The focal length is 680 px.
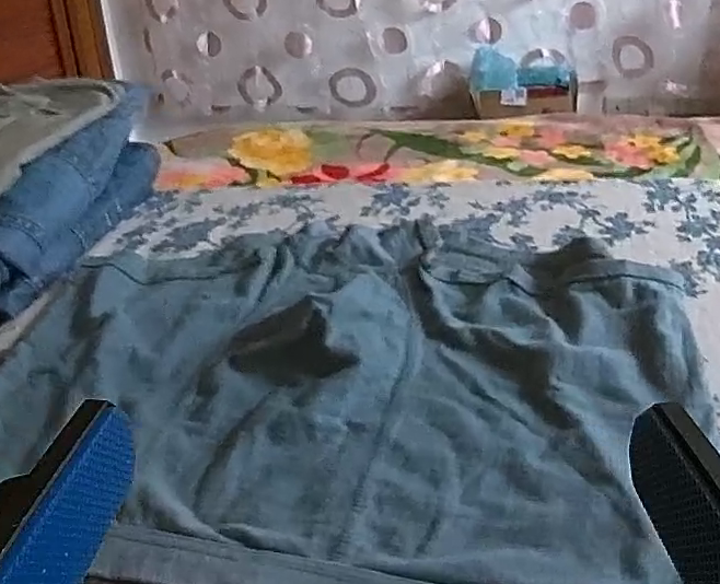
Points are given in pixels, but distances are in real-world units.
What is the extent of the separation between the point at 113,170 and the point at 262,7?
5.166 feet

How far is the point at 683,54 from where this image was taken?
1536 millimetres

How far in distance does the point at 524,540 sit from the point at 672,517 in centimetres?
8.7

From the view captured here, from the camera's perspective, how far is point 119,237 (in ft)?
1.275

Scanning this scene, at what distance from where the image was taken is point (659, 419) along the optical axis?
10.2cm

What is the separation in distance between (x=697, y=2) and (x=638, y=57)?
216 millimetres

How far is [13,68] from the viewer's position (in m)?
1.151

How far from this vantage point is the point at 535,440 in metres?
0.207

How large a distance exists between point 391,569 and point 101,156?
0.296m

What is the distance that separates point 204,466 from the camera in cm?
21.2

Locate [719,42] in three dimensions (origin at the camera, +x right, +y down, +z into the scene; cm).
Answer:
(90.8, -61.8, 148.7)

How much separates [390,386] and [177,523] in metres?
0.086

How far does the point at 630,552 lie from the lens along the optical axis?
6.42 inches

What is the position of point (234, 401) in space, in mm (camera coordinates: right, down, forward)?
(-44, 39, 239)

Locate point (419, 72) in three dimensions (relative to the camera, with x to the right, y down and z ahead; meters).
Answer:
(0.158, -0.583, 1.772)

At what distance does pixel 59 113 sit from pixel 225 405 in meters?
0.244

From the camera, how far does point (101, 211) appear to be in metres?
0.381

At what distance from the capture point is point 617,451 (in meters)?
0.197
